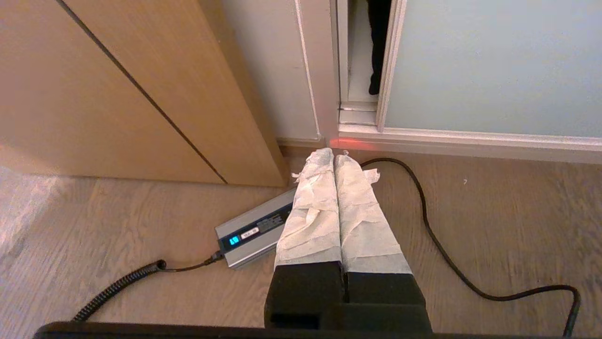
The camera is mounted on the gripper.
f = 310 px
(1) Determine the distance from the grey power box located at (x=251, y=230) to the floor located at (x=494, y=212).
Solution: approx. 22.9 inches
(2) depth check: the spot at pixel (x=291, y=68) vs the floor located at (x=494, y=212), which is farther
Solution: the floor located at (x=494, y=212)
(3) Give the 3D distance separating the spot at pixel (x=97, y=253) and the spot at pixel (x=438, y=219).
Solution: approx. 34.7 inches
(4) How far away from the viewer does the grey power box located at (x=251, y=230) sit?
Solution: approx. 28.8 inches
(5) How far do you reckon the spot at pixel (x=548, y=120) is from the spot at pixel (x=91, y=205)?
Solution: approx. 46.3 inches
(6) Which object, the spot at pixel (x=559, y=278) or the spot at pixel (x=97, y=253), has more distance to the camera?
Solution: the spot at pixel (x=97, y=253)
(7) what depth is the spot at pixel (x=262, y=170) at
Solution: approx. 28.6 inches
